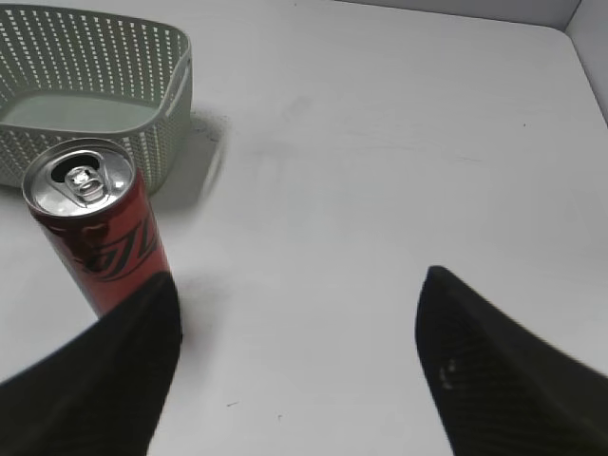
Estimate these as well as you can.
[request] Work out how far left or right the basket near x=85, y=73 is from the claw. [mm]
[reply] Left 203 millimetres
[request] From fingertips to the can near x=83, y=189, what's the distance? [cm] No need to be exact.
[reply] 14 centimetres
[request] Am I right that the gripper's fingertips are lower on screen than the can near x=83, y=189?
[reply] Yes
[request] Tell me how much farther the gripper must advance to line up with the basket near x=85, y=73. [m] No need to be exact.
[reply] 0.38 metres
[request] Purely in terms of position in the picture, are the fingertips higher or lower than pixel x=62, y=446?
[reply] Higher
